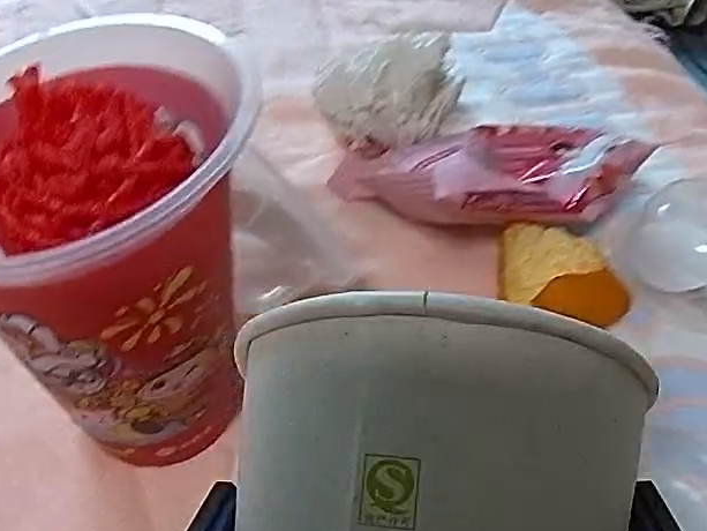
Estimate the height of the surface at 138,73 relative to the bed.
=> It's 4.0 inches up.
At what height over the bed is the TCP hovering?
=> I'd estimate 3.0 inches.
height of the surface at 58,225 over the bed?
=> It's 3.7 inches up.
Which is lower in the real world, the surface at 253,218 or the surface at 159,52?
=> The surface at 253,218 is lower.
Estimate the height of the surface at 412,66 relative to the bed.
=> It's 1.8 inches up.
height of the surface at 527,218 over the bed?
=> It's 1.0 inches up.
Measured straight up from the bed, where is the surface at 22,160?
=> It's 4.0 inches up.
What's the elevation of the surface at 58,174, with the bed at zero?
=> It's 3.9 inches up.
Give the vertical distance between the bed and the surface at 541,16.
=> Its height is 0.0 inches.
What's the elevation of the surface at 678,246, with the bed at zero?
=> Its height is 0.0 inches.
